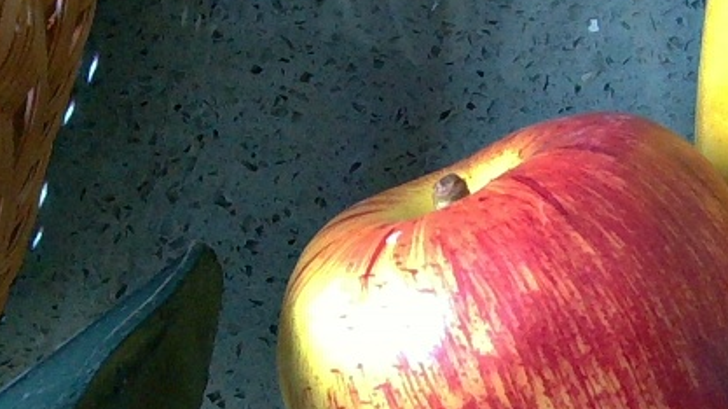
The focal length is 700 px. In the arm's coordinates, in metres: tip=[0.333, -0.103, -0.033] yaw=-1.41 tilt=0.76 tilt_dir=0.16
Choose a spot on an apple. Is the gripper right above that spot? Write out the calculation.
Apple: at (540, 325)
Spot straight below the gripper: (494, 269)
Offset right in the picture ≈ 0.002 m
Offset up in the picture ≈ -0.006 m
Picture right, in the arm's axes = (cos(yaw), sin(yaw)) = (cos(-1.41), sin(-1.41)) = (0.160, -0.987)
Picture up, in the arm's axes = (-sin(yaw), cos(yaw)) = (0.987, 0.160)
Move = offset right * picture right + offset up * picture up = 0.002 * (0.160, -0.987) + (-0.006) * (0.987, 0.160) = (-0.006, -0.003) m
New position = tip + move = (0.333, -0.103) + (-0.006, -0.003) = (0.327, -0.106) m
Length of the move = sqrt((-0.006)^2 + (-0.003)^2) = 0.007 m
Lined up (within 0.02 m)? 0.007 < 0.02, so yes
